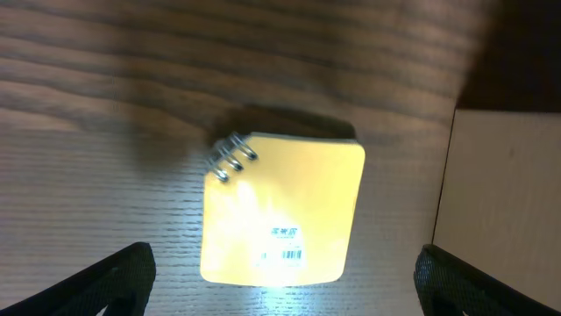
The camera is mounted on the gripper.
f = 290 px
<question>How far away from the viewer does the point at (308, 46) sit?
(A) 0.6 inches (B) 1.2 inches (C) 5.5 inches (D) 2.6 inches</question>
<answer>(C)</answer>
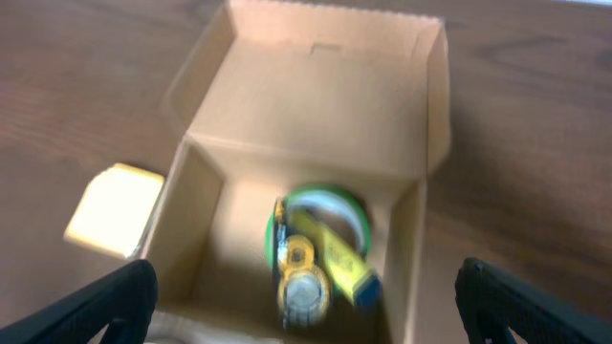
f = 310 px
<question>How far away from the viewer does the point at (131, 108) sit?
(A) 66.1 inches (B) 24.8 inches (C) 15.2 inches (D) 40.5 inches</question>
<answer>(C)</answer>
